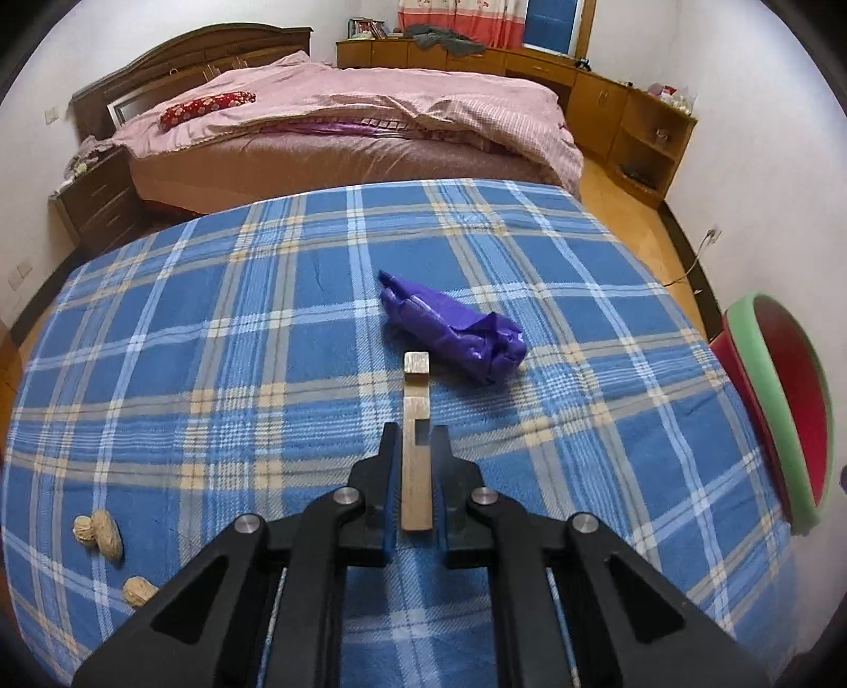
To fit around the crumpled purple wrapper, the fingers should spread 3 centimeters.
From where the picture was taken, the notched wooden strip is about 13 centimeters away.
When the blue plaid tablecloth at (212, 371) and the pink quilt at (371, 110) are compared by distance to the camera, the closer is the blue plaid tablecloth.
